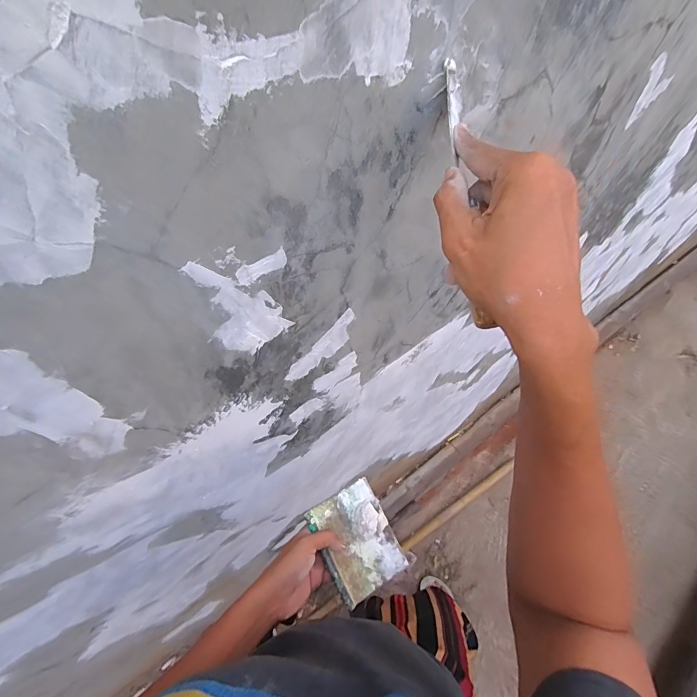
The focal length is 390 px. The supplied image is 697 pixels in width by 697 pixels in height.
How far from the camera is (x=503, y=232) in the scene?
197mm

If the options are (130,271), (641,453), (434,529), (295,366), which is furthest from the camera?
(641,453)

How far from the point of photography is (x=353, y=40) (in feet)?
0.664

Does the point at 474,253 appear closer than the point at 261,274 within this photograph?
Yes

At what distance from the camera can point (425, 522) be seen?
1.356 meters

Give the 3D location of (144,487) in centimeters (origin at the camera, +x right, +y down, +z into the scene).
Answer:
(-20.3, 13.8, 38.5)

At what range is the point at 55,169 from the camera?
0.534ft

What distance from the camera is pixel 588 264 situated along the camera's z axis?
92.9 cm

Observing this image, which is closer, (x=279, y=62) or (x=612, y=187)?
(x=279, y=62)

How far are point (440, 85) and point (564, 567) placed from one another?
1.054 feet

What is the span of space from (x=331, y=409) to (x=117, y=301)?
1.164 feet

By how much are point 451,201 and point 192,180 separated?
0.468 ft

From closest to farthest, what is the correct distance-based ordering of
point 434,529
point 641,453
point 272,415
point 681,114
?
point 272,415 → point 681,114 → point 434,529 → point 641,453

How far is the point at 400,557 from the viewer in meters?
0.481

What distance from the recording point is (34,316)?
20.1 cm

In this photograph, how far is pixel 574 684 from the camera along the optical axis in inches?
8.05

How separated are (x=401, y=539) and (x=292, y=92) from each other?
1415 mm

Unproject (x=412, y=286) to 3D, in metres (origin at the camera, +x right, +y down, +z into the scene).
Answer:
(0.073, -0.070, 0.441)

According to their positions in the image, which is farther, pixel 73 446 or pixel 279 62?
pixel 73 446

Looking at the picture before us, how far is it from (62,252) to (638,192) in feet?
3.068

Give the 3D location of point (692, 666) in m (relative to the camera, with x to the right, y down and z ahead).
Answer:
(0.974, 0.902, 1.101)

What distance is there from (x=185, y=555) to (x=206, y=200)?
0.575 metres

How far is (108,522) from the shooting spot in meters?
0.390
